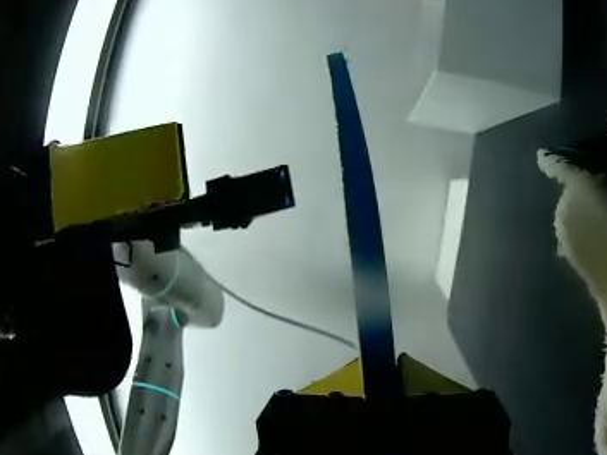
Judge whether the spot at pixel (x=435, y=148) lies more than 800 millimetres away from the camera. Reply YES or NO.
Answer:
YES
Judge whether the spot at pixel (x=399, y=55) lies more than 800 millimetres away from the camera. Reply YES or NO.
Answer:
YES
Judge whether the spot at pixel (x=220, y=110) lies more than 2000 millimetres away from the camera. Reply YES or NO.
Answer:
NO
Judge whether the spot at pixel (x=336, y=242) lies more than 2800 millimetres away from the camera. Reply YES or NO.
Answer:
NO
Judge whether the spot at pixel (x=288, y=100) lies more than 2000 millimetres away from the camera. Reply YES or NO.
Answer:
NO
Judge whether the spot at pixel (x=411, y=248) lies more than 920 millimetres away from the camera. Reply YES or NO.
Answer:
YES
